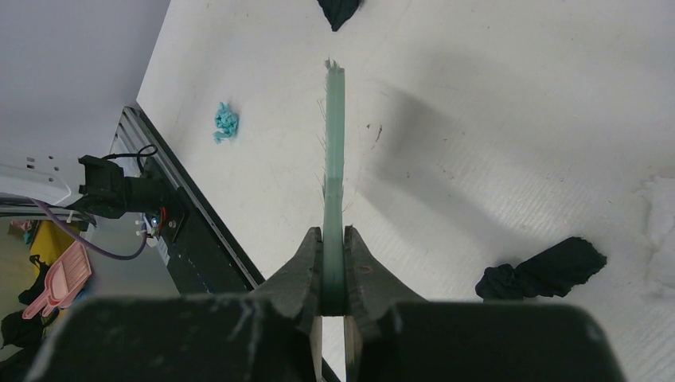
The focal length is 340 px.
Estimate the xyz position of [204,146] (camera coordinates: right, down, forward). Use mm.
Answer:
(-212, -72, 558)

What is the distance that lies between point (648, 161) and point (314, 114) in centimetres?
30.6

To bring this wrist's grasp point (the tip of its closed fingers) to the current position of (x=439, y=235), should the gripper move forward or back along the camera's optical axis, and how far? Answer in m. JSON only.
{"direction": "forward", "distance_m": 0.151}

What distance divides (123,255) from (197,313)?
0.82 metres

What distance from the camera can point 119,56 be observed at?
735 millimetres

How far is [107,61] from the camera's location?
0.73 metres

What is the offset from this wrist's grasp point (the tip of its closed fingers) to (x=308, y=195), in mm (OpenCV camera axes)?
(-29, -12, 254)

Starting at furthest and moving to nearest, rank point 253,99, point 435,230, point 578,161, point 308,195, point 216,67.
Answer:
point 216,67 → point 253,99 → point 308,195 → point 435,230 → point 578,161

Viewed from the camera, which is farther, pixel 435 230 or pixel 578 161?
pixel 435 230

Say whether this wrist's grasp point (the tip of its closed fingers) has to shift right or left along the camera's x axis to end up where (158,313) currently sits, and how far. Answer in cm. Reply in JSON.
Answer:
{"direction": "left", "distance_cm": 1.6}

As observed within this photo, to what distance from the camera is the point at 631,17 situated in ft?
0.76

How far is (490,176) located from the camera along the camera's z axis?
0.914ft

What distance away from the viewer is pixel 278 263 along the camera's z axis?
422 mm

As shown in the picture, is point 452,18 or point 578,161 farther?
point 452,18

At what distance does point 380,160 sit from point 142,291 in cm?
55.4

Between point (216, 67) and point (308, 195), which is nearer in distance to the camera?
point (308, 195)

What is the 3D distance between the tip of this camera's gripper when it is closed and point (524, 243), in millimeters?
185

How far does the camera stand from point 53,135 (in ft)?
2.43

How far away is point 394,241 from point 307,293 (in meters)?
0.26

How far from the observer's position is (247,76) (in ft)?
1.65

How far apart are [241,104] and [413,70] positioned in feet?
0.90

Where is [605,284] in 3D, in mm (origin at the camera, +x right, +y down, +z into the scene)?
(183, 64, 226)

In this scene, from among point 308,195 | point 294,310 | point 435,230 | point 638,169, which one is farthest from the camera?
point 308,195

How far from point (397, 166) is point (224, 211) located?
28.8 cm

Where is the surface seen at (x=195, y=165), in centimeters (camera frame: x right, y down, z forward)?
(-23.1, -4.2, 56.9)

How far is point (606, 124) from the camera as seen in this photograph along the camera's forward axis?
0.768 ft

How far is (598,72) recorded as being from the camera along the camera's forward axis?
240mm
